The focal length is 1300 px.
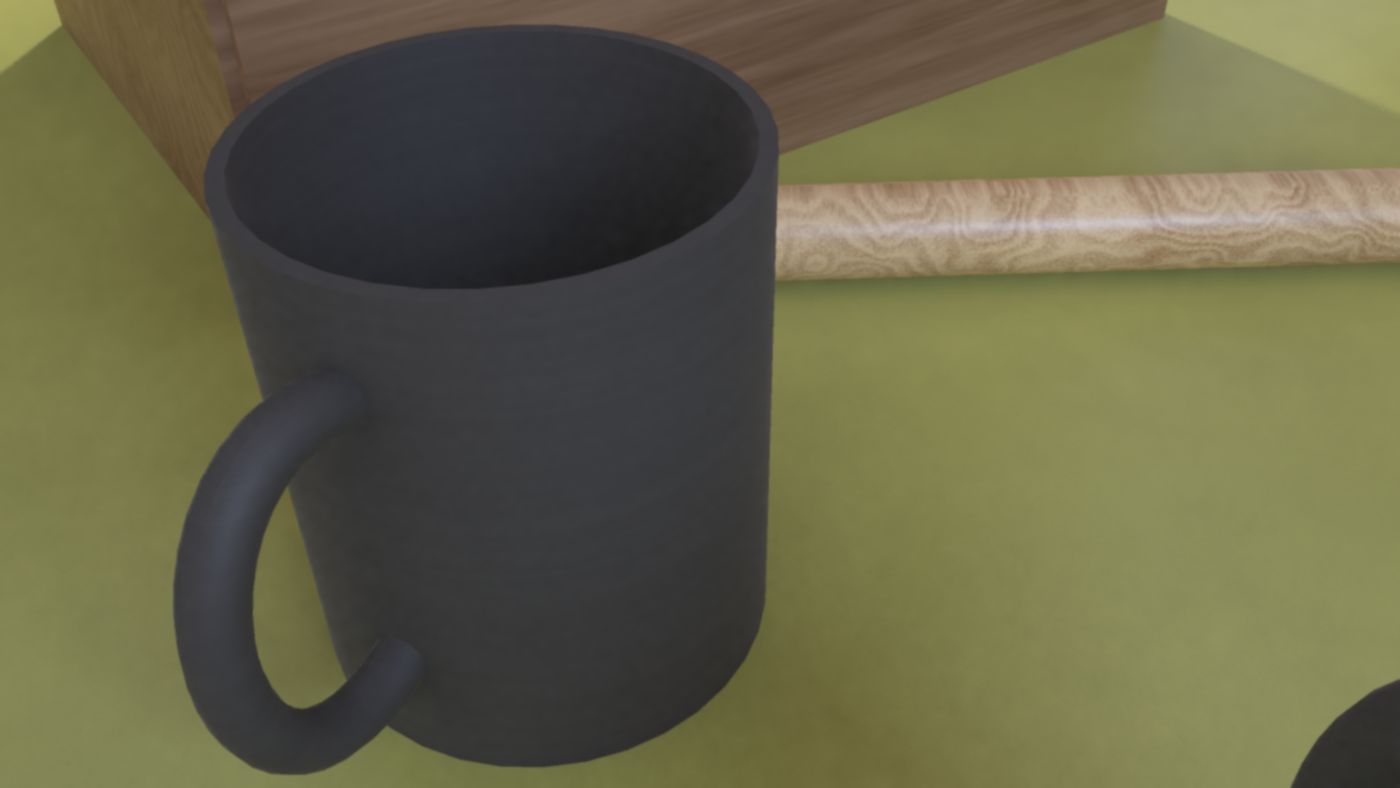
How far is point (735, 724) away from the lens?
23.8cm

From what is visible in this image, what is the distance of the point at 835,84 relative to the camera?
400 mm

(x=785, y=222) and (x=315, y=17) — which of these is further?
(x=785, y=222)

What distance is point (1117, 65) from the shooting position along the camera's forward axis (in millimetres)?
449

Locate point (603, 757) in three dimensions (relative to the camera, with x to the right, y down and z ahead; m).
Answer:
(-0.017, 0.065, 0.233)

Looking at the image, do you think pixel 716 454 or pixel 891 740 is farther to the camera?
pixel 891 740

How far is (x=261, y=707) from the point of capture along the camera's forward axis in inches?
7.06

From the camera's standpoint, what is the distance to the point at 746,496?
22.2 centimetres

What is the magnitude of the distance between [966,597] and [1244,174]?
0.153 m

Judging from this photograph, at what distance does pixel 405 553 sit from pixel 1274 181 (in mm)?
250

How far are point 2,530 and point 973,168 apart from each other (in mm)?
277

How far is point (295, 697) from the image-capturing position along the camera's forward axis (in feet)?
0.800

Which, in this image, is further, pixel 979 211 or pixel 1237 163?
pixel 1237 163

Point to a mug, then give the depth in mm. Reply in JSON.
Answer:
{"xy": [497, 426], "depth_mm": 181}

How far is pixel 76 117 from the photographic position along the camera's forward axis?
0.427m

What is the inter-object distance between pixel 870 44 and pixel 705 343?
0.238 m

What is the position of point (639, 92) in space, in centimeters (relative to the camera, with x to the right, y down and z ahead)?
(-1.1, -5.4, 23.5)

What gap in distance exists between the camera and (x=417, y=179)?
24.5 cm
